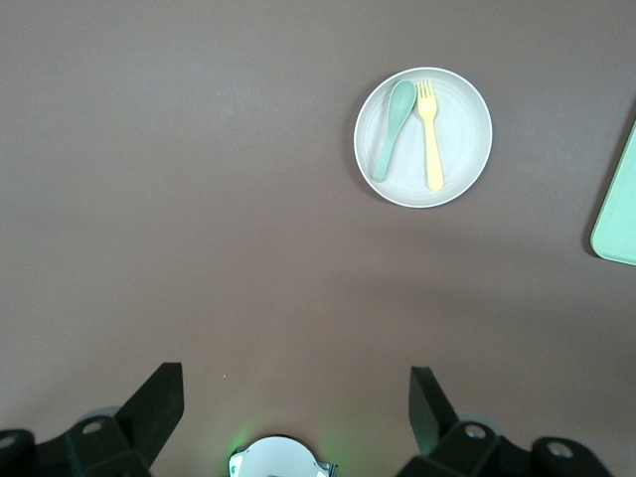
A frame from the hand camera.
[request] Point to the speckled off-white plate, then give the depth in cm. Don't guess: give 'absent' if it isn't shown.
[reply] (x=462, y=129), 57.6 centimeters
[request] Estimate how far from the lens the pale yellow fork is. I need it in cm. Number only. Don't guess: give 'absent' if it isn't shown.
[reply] 57.5
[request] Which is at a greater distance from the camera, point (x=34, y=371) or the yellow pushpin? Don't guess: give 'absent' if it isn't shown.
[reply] absent
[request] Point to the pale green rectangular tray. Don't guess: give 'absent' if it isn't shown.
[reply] (x=620, y=219)
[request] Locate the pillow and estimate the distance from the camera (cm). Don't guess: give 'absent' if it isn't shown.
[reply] absent
